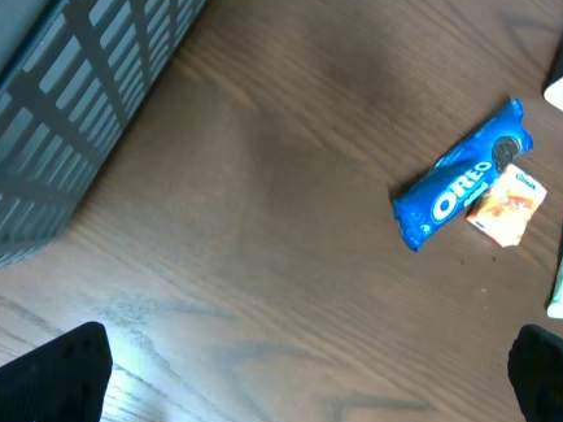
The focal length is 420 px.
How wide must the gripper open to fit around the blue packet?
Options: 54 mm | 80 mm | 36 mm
54 mm
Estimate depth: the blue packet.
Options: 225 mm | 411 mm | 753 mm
411 mm
